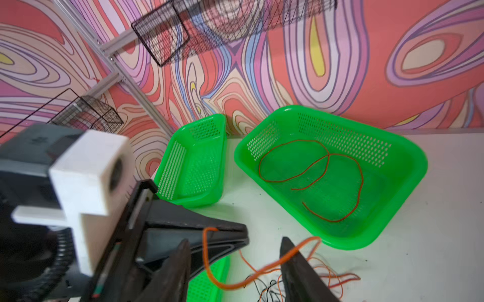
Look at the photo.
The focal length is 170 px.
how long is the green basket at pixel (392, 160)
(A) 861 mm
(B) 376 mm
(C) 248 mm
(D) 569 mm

B

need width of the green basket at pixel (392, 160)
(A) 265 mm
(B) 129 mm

A

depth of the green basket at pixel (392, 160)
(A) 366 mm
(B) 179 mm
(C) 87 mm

A

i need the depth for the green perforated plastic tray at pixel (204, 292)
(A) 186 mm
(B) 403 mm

B

